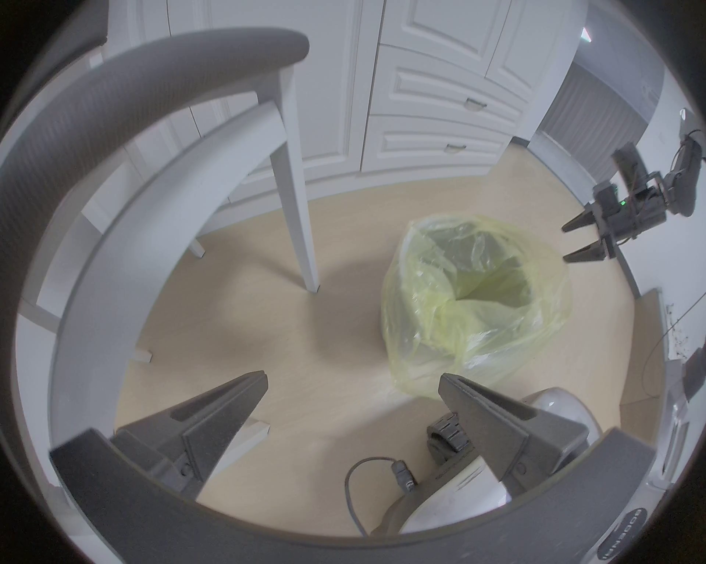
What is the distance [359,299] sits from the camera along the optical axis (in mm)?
457

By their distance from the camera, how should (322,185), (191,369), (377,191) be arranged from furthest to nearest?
(377,191)
(322,185)
(191,369)

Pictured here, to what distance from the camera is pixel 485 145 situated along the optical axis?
60.8 centimetres

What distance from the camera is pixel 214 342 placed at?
1.241 ft

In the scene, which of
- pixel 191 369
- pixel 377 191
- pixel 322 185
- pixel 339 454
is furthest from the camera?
pixel 377 191

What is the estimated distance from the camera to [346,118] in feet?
1.260

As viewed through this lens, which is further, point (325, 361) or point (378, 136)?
point (378, 136)

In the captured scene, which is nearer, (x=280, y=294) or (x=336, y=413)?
(x=336, y=413)

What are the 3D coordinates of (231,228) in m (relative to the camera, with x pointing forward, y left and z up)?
(0.521, 0.380, 0.169)

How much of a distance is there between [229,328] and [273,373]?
0.153 meters

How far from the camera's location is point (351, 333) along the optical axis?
420 mm

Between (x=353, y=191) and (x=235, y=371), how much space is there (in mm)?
638

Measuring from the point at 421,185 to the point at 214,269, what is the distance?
2.576ft

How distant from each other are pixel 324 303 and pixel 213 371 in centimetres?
30.8

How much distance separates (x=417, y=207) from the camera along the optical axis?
62.4 centimetres

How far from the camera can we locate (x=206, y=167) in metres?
0.079

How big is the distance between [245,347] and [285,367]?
105 mm

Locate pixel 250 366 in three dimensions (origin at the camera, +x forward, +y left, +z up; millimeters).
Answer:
(367, 226, -184)

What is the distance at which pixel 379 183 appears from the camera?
0.643 metres

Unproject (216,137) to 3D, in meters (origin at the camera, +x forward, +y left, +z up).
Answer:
(0.078, 0.079, 0.084)

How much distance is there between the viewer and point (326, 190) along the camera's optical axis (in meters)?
0.580

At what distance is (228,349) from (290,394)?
0.177 meters

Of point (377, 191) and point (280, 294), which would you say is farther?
point (377, 191)
